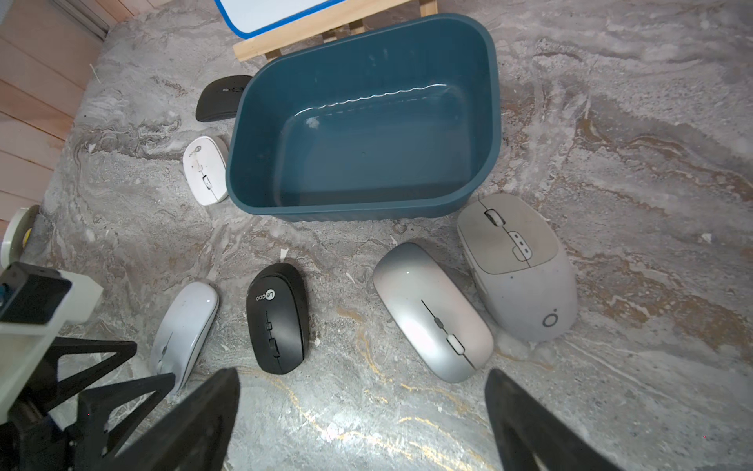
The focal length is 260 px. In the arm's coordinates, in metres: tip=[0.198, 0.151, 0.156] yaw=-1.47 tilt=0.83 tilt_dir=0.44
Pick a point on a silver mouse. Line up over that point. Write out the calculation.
Silver mouse: at (432, 314)
Going straight down, the gripper lands at: (417, 349)
Error right in the picture ≈ 0.013 m
Error up in the picture ≈ 0.024 m
Picture right, in the arm's axes = (cos(yaw), sin(yaw)) = (cos(-1.47), sin(-1.47)) = (0.101, -0.995)
Picture up, in the arm's axes = (-sin(yaw), cos(yaw)) = (0.995, 0.101)
Move = error right * picture right + error up * picture up = 0.013 * (0.101, -0.995) + 0.024 * (0.995, 0.101) = (0.025, -0.011) m
New position = tip + move = (0.198, 0.151) + (0.025, -0.011) = (0.223, 0.140) m
Distance to move = sqrt(0.025^2 + (-0.011)^2) = 0.027 m
Lined up before the move (within 0.02 m)? 0.027 >= 0.02, so no
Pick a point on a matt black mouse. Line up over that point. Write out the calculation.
Matt black mouse: at (277, 318)
Going straight down, the gripper lands at: (417, 349)
Error right in the picture ≈ -0.129 m
Error up in the picture ≈ 0.020 m
Picture right, in the arm's axes = (cos(yaw), sin(yaw)) = (cos(-1.47), sin(-1.47)) = (0.101, -0.995)
Picture up, in the arm's axes = (-sin(yaw), cos(yaw)) = (0.995, 0.101)
Move = error right * picture right + error up * picture up = -0.129 * (0.101, -0.995) + 0.020 * (0.995, 0.101) = (0.007, 0.130) m
New position = tip + move = (0.198, 0.151) + (0.007, 0.130) = (0.205, 0.281) m
Distance to move = sqrt(0.007^2 + 0.130^2) = 0.130 m
Lined up before the move (within 0.02 m)? 0.130 >= 0.02, so no
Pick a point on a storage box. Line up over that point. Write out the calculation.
Storage box: at (350, 212)
Going straight down, the gripper lands at: (417, 349)
Error right in the picture ≈ -0.047 m
Error up in the picture ≈ 0.102 m
Picture right, in the arm's axes = (cos(yaw), sin(yaw)) = (cos(-1.47), sin(-1.47)) = (0.101, -0.995)
Picture up, in the arm's axes = (-sin(yaw), cos(yaw)) = (0.995, 0.101)
Move = error right * picture right + error up * picture up = -0.047 * (0.101, -0.995) + 0.102 * (0.995, 0.101) = (0.097, 0.057) m
New position = tip + move = (0.198, 0.151) + (0.097, 0.057) = (0.295, 0.208) m
Distance to move = sqrt(0.097^2 + 0.057^2) = 0.113 m
Lined up before the move (within 0.02 m)? 0.113 >= 0.02, so no
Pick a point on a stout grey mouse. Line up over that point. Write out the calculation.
Stout grey mouse: at (518, 265)
Going straight down, the gripper lands at: (417, 349)
Error right in the picture ≈ 0.077 m
Error up in the picture ≈ 0.056 m
Picture right, in the arm's axes = (cos(yaw), sin(yaw)) = (cos(-1.47), sin(-1.47)) = (0.101, -0.995)
Picture up, in the arm's axes = (-sin(yaw), cos(yaw)) = (0.995, 0.101)
Move = error right * picture right + error up * picture up = 0.077 * (0.101, -0.995) + 0.056 * (0.995, 0.101) = (0.063, -0.071) m
New position = tip + move = (0.198, 0.151) + (0.063, -0.071) = (0.261, 0.080) m
Distance to move = sqrt(0.063^2 + (-0.071)^2) = 0.095 m
Lined up before the move (within 0.02 m)? 0.095 >= 0.02, so no
